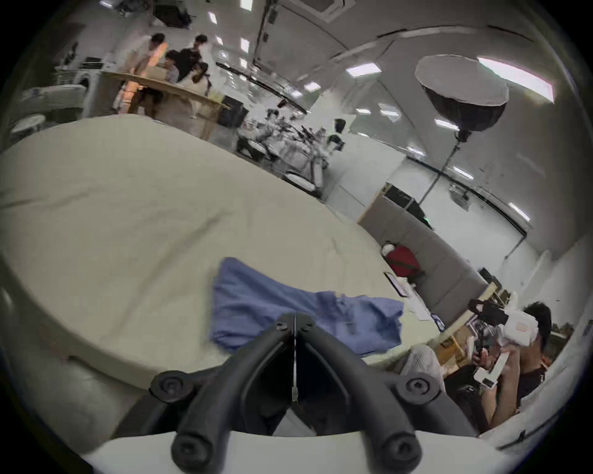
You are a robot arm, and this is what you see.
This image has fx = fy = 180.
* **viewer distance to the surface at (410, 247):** 100.4 cm.
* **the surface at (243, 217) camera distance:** 43.9 cm.
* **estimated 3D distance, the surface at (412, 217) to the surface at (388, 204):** 26.4 cm.
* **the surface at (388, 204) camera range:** 128.5 cm.
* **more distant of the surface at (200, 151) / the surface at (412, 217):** The surface at (412, 217).
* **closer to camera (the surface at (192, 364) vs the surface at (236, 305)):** The surface at (192, 364).
